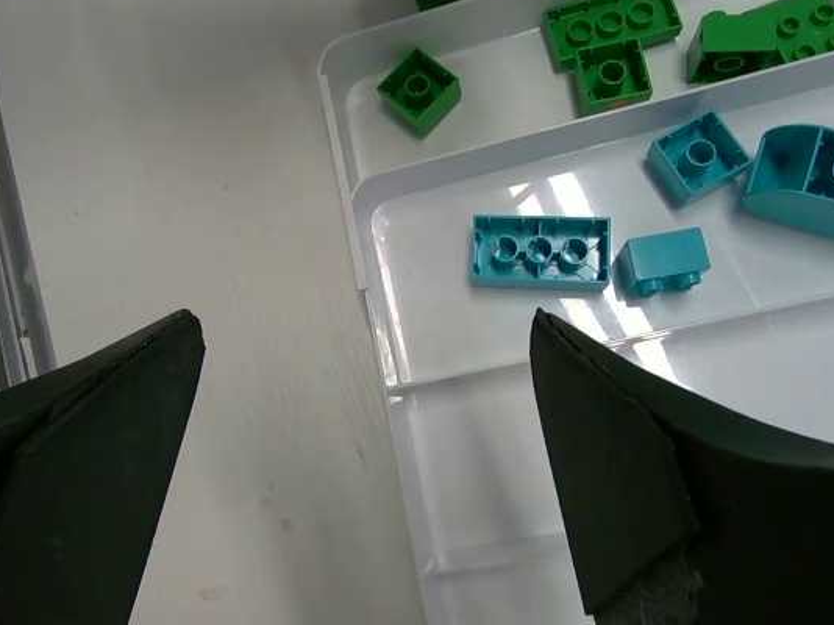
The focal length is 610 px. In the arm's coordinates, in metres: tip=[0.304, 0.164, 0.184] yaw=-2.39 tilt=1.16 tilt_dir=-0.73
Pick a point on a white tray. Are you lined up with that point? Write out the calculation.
White tray: at (756, 336)
Spot straight below the gripper: (441, 377)
Error right in the image ≈ 0.148 m
Error up in the image ≈ 0.018 m
Image right, in the arm's axes = (cos(yaw), sin(yaw)) = (cos(-2.39), sin(-2.39)) = (-0.731, -0.683)
Image up, in the arm's axes = (-sin(yaw), cos(yaw)) = (0.683, -0.731)
Move = error right × image right + error up × image up = 0.148 × (-0.731, -0.683) + 0.018 × (0.683, -0.731) = (-0.096, -0.114) m
Goal = tip + move = (0.304, 0.164) + (-0.096, -0.114) = (0.208, 0.050) m
Distance to move = √((-0.096)² + (-0.114)²) = 0.149 m
Lined up (within 0.02 m)? 0.149 ≥ 0.02, so no
